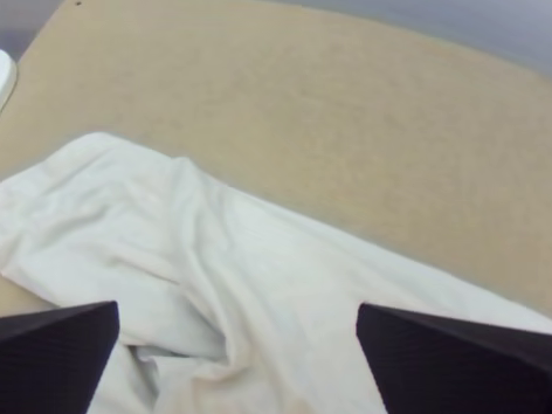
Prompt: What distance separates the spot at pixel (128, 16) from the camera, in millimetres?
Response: About 368 millimeters

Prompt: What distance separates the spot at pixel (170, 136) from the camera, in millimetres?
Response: About 294 millimeters

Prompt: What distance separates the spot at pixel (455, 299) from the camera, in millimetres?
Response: About 255 millimeters

